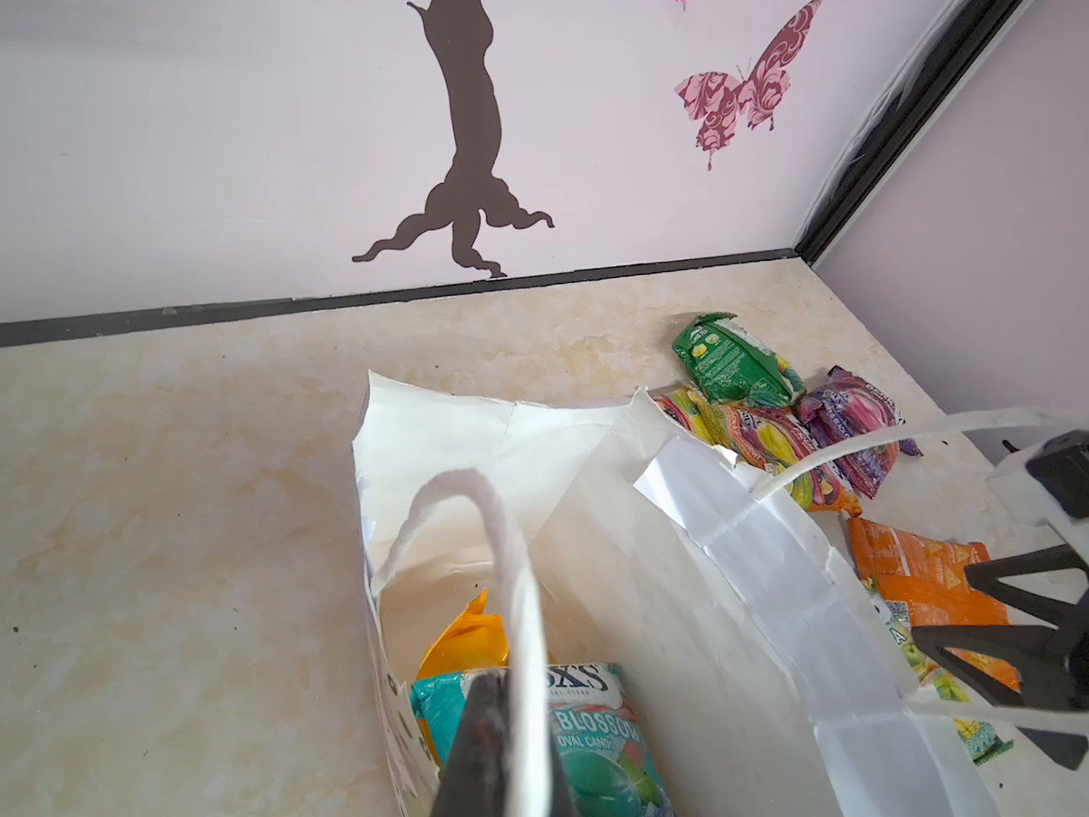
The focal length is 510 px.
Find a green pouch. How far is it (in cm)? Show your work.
Pixel: (735, 365)
Opposite edges: (688, 327), (778, 407)
Size in the image = √((778 − 688)² + (407 − 327)²) = 120 px
Physical size ≈ 13.0 cm
Depth = focal length × physical size ÷ size in the image = 510 × 13.0 ÷ 120 = 55.2 cm
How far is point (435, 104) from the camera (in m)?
0.487
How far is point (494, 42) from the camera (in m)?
0.466
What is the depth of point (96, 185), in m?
0.425
